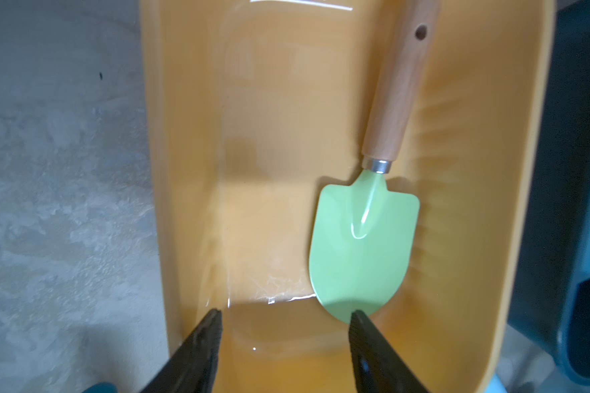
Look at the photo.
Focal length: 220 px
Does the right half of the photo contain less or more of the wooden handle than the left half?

more

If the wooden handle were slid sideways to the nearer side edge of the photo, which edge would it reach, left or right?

right

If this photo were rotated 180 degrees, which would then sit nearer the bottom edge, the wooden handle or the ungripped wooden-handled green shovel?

the wooden handle

